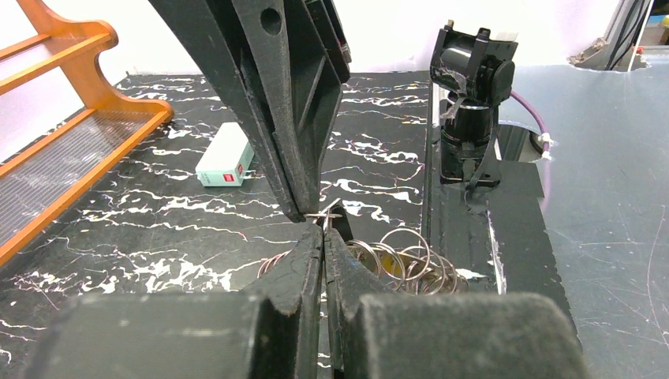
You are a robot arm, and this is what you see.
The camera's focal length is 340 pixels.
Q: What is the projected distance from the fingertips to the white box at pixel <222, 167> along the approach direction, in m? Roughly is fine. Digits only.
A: 0.23
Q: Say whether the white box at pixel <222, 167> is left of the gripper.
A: Yes
